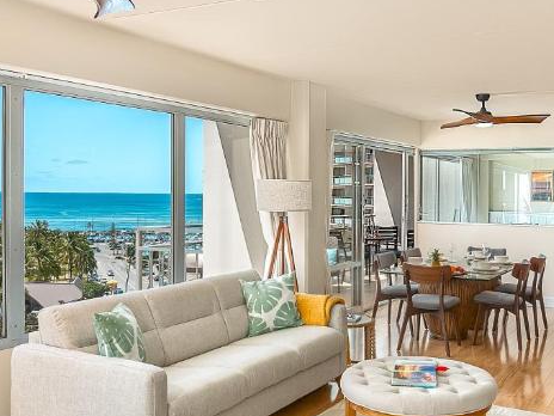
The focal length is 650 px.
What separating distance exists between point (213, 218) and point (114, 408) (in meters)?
2.73

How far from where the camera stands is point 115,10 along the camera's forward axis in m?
2.70

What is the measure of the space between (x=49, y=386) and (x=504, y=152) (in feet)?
22.1

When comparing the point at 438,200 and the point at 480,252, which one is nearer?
the point at 480,252

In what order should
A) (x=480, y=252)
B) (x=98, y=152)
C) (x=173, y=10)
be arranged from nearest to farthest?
(x=173, y=10)
(x=98, y=152)
(x=480, y=252)

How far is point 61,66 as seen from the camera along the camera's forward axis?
395cm

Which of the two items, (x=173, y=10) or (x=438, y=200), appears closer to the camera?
(x=173, y=10)

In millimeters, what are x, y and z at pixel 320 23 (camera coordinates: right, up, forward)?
(270, 1095, 3924)

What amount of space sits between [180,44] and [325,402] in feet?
8.68

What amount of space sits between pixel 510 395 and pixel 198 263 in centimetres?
262

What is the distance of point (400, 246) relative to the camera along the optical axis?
8.55 meters

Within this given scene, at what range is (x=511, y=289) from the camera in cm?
643

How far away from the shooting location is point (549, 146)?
26.3ft

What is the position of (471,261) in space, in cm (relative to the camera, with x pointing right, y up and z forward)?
(202, -55, 662)

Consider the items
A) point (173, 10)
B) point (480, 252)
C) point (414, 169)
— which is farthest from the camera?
point (414, 169)

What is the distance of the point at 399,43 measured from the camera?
436 centimetres

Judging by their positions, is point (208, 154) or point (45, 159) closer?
point (45, 159)

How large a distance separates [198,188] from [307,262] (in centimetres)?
121

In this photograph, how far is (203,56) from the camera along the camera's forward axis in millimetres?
4994

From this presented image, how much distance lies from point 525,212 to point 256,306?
5.02 m

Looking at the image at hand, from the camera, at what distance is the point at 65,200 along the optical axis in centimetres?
432

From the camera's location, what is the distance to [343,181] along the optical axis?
739 centimetres

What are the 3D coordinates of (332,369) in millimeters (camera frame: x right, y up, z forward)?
(395, -1130, 4505)
